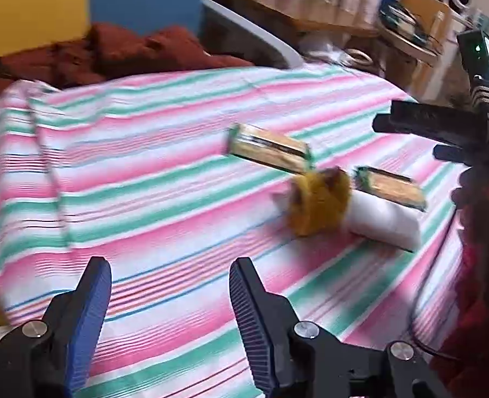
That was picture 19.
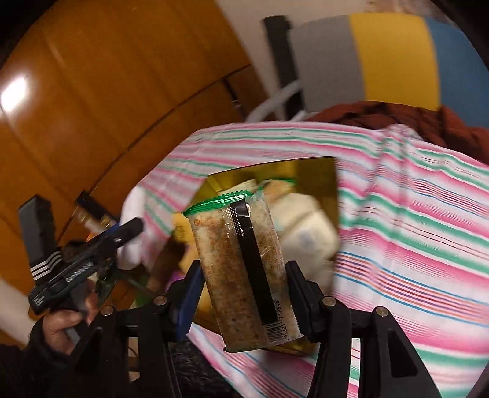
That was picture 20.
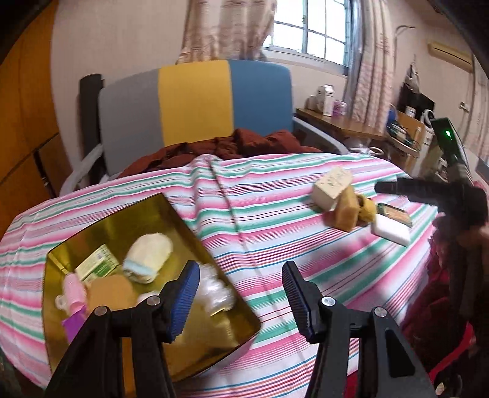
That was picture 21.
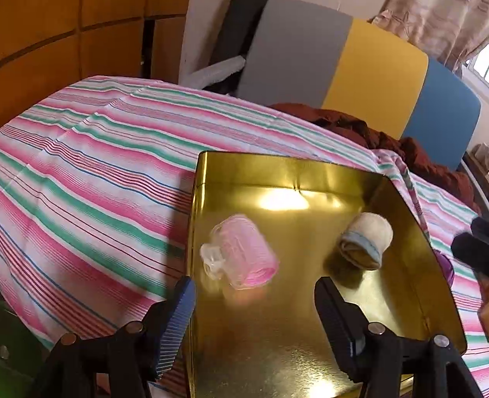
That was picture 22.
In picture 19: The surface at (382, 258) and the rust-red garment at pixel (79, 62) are 72.6 cm apart.
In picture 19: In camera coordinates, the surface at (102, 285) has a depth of 10.0 cm.
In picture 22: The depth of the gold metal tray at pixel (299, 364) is 16.7 cm.
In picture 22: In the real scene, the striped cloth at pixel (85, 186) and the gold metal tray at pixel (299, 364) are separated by 32.5 cm, point to point.
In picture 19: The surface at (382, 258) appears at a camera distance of 34.5 cm.
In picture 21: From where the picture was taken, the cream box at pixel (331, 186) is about 34.8 cm away.
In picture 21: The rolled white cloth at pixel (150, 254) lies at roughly 23.3 cm from the camera.
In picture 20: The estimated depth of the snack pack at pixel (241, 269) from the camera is 10.2 cm.
